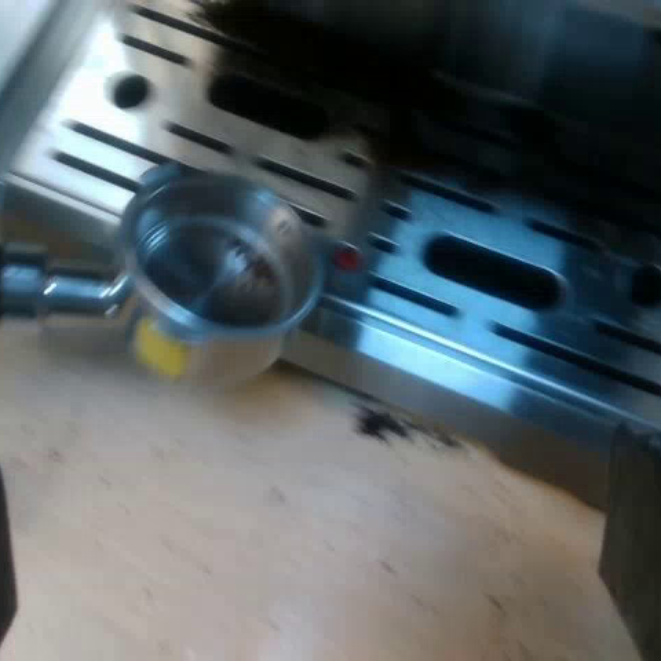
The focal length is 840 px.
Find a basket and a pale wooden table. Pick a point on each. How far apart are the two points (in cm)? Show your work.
Basket: at (225, 269), depth ≈ 31.0 cm
Pale wooden table: at (251, 537), depth ≈ 35.0 cm
Difference across the image ≈ 10.9 cm
Depth difference = 35.0 - 31.0 = 4.0 cm
Straight-line distance = √(difference across the image² + depth difference²) = √(10.9² + 4.0²) = 11.6 cm
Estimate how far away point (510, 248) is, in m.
0.333
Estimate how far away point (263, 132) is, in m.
0.352
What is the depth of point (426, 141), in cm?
35.0
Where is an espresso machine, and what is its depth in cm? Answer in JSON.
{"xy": [500, 277], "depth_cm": 33.0}
